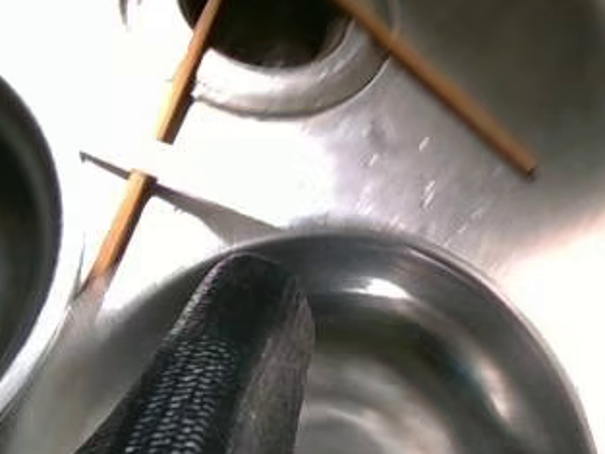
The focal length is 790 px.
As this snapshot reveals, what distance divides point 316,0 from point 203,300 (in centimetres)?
25.9

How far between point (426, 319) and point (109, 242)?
10.6cm

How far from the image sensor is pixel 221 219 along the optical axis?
0.275 m

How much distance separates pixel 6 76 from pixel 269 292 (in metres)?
0.170

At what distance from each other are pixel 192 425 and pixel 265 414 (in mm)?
11

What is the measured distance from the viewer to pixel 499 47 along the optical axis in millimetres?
317

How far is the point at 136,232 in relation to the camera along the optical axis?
0.892 feet

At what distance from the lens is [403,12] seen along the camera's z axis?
12.75 inches

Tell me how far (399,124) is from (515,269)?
0.072 m

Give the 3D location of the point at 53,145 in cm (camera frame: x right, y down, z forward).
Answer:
(-6.6, -2.2, 22.2)

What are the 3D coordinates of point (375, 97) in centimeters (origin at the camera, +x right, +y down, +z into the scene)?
(2.9, -5.1, 30.5)

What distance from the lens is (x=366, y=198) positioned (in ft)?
0.935

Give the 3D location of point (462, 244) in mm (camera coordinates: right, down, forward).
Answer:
(58, 6, 280)

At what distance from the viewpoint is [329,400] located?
24.3 centimetres

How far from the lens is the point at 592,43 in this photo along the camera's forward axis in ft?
1.024

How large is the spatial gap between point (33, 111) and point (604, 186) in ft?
0.656

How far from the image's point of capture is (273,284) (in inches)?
3.56

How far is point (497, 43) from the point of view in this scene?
1.043ft
